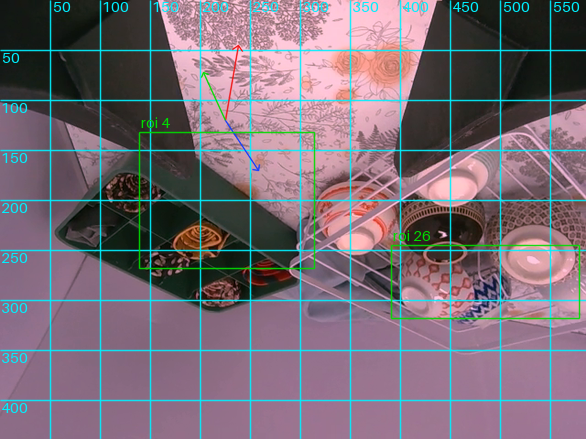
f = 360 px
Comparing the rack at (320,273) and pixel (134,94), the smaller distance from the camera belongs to pixel (134,94).
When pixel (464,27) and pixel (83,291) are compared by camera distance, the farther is pixel (83,291).
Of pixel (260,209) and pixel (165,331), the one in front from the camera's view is pixel (260,209).
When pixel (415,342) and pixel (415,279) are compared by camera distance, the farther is pixel (415,342).
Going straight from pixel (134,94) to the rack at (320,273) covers 0.466 metres.
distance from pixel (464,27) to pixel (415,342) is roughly 0.744 metres
